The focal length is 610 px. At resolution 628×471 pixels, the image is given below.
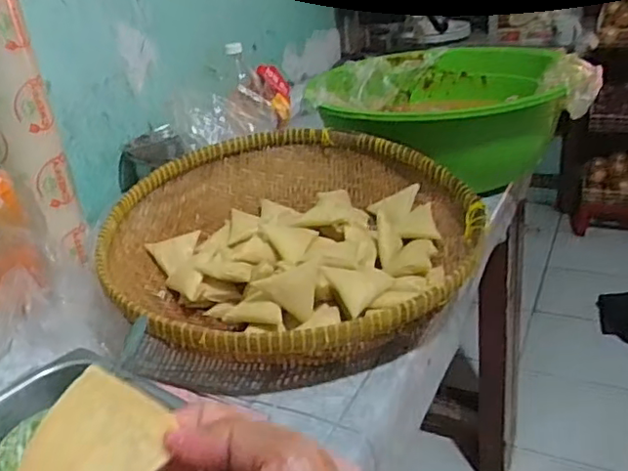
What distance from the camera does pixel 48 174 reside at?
0.85m

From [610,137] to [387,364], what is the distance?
7.085ft

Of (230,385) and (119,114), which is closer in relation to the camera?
(230,385)

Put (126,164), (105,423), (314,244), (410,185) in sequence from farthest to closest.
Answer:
(126,164)
(410,185)
(314,244)
(105,423)

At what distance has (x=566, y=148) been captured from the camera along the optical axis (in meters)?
2.63

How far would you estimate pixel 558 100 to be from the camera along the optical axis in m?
0.89

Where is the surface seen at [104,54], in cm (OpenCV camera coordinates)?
(-36.0, -31.2, 104.2)

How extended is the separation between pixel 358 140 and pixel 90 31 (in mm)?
494

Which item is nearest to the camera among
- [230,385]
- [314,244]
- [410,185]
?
[230,385]

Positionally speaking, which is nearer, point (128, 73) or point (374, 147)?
point (374, 147)

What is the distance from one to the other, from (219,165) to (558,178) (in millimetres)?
2149

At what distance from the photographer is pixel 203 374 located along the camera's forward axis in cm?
64.1

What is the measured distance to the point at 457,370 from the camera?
4.759 ft

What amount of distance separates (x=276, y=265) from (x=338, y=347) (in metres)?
0.17

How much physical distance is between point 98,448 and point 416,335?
459 millimetres

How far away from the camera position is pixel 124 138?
1.11 meters

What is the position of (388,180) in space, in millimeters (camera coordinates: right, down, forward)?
(105, -78, 879)

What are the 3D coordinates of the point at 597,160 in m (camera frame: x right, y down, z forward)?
(1.117, -0.295, 2.485)

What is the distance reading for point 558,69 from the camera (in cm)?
91.2

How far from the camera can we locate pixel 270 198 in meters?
0.92

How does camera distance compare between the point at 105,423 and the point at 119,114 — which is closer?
the point at 105,423

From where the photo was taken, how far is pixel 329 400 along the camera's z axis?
0.59 metres

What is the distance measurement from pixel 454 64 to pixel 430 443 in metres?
0.88
